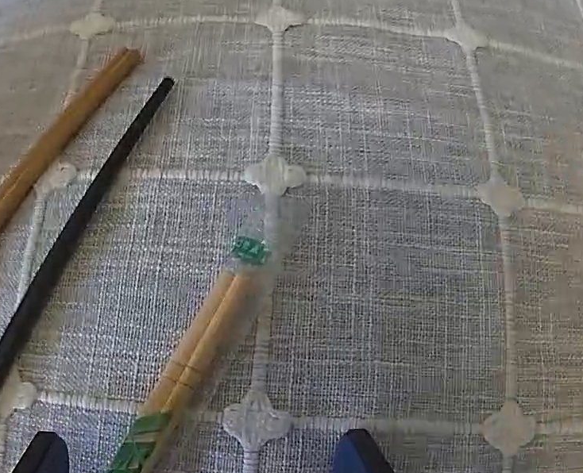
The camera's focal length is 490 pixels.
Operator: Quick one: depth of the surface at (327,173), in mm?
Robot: 146
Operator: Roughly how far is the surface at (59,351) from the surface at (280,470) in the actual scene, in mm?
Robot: 69
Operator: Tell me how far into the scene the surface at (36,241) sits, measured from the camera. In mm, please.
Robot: 134
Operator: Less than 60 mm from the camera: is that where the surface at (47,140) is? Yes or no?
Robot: no
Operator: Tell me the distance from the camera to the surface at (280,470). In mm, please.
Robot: 113
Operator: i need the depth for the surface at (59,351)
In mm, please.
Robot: 122
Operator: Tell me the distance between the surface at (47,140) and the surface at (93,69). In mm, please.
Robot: 35
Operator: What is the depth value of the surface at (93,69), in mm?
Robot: 160
